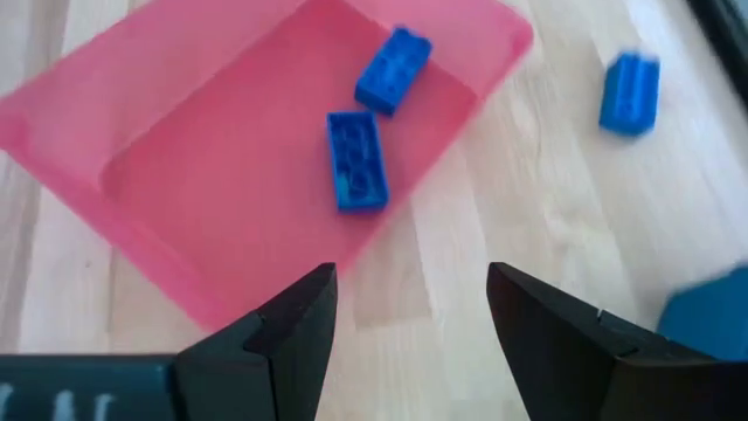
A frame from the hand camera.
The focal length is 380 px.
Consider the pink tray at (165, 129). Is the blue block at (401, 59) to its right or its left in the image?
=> right
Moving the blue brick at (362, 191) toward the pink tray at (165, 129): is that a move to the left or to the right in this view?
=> left
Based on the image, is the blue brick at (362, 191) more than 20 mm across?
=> Yes.
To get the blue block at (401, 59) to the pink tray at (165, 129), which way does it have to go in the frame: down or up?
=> down
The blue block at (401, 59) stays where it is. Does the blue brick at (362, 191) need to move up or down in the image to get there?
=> up
